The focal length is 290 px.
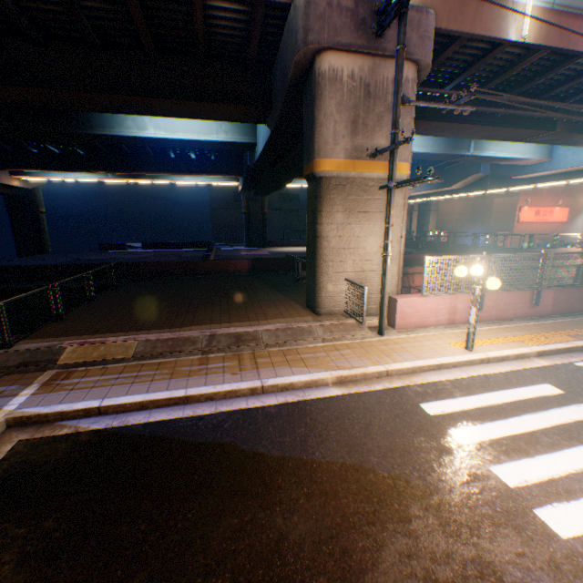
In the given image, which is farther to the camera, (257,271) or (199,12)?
(257,271)

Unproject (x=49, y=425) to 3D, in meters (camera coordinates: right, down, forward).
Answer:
(-4.20, 2.33, 5.06)

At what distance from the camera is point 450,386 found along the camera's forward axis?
6.25 metres

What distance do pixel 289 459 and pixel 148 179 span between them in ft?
110

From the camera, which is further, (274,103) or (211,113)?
(211,113)

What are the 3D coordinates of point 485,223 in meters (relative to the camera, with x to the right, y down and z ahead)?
(23.31, -8.13, 34.94)

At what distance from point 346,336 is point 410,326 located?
7.23 ft

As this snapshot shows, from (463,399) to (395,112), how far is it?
677cm

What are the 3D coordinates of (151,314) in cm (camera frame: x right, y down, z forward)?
(-484, 80, 1009)

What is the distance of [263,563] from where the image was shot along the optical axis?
300cm

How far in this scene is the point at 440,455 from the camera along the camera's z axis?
4.39m

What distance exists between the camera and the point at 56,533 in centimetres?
331

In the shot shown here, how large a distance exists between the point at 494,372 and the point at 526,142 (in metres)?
17.4

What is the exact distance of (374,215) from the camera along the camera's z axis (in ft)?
31.3

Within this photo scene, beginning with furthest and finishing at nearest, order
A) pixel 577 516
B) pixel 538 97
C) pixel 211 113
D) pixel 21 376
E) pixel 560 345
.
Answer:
1. pixel 538 97
2. pixel 211 113
3. pixel 560 345
4. pixel 21 376
5. pixel 577 516

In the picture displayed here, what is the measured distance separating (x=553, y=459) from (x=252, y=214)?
122ft

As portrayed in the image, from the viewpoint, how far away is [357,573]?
115 inches

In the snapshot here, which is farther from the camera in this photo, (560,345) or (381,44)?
(381,44)

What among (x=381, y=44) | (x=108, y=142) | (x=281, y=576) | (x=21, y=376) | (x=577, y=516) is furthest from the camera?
(x=108, y=142)

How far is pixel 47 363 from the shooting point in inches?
267

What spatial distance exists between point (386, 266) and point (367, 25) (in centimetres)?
674

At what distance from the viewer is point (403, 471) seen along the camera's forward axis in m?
4.11

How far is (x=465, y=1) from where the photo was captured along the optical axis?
9414 millimetres
